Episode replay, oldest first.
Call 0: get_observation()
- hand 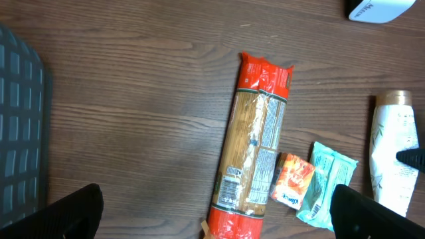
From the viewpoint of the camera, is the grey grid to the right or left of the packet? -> Left.
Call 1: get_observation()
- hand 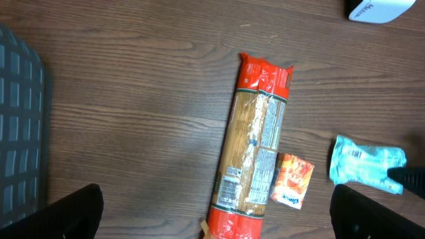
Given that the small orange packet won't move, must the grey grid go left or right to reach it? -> Right.
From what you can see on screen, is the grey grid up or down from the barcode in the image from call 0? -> Up.
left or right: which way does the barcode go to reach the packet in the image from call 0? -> Right.
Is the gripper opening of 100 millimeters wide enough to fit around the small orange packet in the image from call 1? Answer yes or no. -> Yes.
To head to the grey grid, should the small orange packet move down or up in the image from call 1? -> Up.
